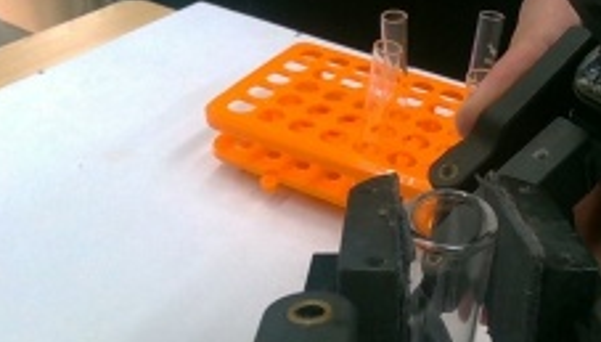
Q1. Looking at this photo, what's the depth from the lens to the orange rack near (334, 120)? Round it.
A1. 36 cm

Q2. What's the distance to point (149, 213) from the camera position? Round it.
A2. 37 cm

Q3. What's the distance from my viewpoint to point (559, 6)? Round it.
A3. 15 cm

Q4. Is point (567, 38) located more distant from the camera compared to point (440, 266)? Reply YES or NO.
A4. YES

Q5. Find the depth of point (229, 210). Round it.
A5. 37 cm

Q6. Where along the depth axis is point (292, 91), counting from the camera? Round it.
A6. 39 cm

